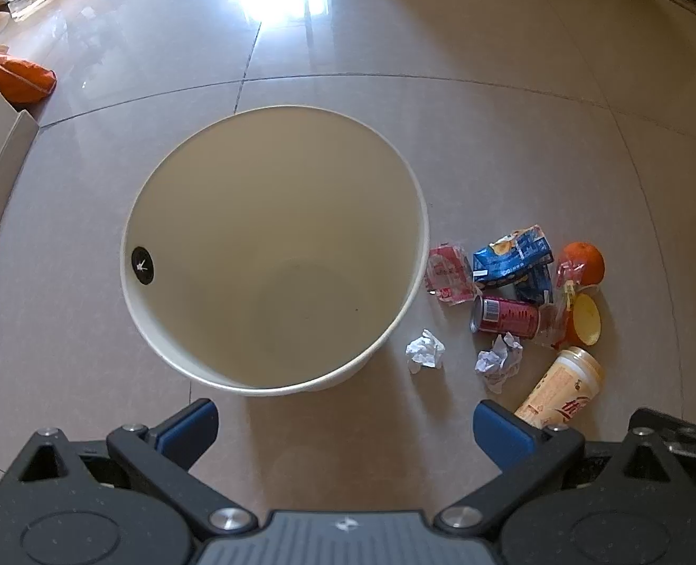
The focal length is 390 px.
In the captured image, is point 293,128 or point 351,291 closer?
point 293,128

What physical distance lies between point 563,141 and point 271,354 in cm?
64.5

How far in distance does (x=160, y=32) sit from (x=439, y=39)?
69.1 centimetres

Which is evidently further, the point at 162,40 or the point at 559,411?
the point at 162,40

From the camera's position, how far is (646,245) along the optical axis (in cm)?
56.6

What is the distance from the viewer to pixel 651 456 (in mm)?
68

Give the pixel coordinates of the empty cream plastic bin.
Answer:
(404, 293)

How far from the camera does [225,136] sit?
1.098 ft

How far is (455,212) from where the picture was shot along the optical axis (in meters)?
0.580

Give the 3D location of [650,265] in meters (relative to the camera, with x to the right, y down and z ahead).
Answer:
(0.548, -0.040, 0.554)

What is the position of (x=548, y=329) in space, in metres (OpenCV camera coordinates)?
(0.283, 0.064, 0.499)

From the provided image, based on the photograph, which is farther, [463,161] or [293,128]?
[463,161]

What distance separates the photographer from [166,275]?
0.335 meters

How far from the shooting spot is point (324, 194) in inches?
16.39

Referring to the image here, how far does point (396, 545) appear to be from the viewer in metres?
0.052

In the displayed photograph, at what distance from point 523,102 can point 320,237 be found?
0.512 metres

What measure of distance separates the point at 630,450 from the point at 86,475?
0.126 meters

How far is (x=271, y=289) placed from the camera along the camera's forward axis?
540mm
